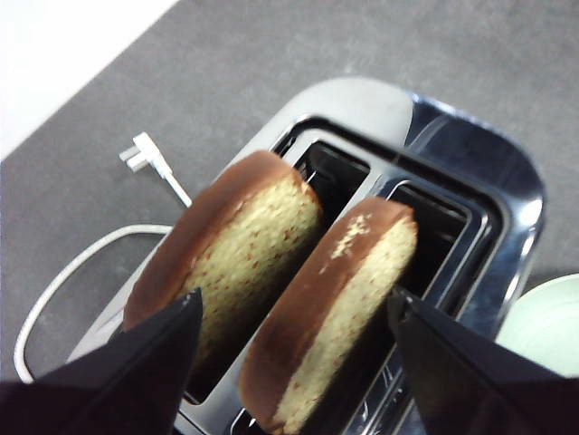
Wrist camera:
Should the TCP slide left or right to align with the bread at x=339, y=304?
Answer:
right
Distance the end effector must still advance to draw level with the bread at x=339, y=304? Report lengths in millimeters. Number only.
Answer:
12
